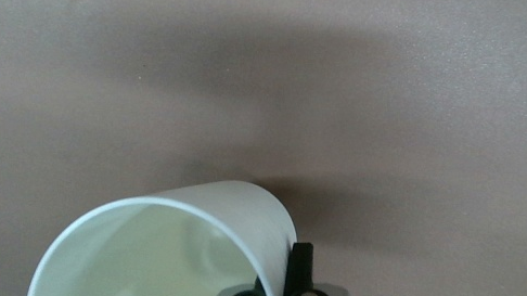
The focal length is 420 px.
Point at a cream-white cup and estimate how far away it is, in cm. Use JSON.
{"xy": [184, 244], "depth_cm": 19.6}
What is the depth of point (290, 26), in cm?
19.3
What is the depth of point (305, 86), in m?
0.195
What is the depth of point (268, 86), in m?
0.197
